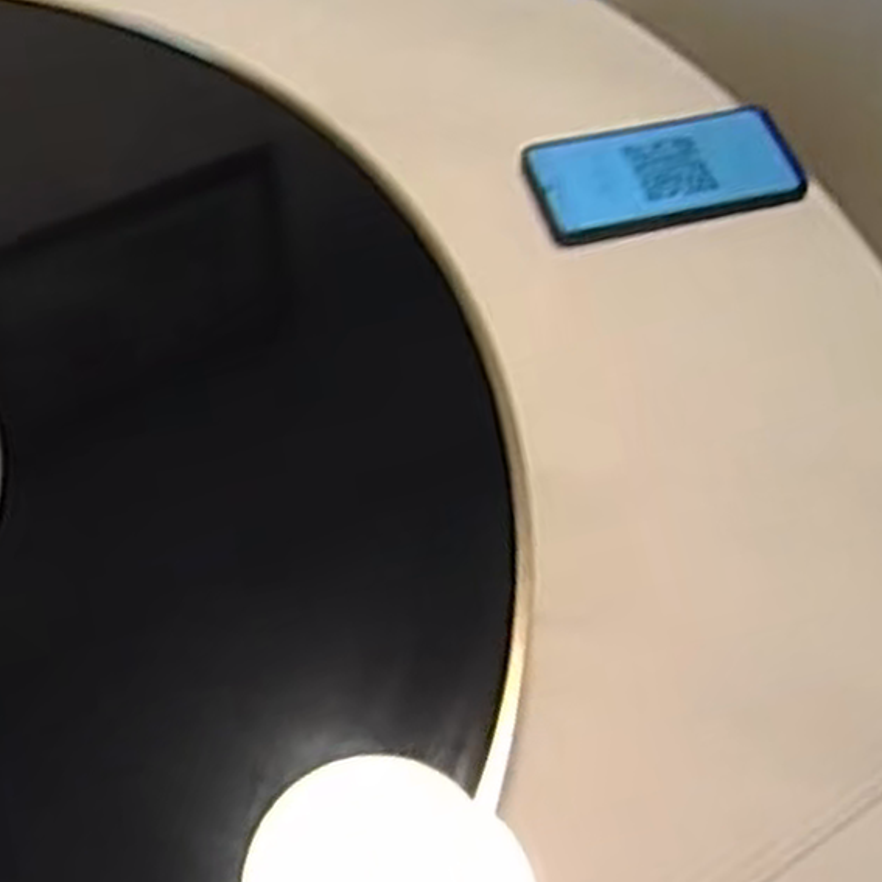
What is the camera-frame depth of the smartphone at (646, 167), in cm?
78.8
